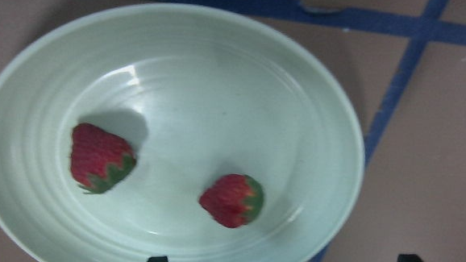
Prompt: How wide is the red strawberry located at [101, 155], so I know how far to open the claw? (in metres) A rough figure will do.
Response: About 0.03 metres.

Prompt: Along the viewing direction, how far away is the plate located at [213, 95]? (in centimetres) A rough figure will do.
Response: About 19 centimetres.

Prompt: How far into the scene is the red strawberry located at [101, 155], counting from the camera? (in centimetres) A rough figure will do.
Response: About 18 centimetres.

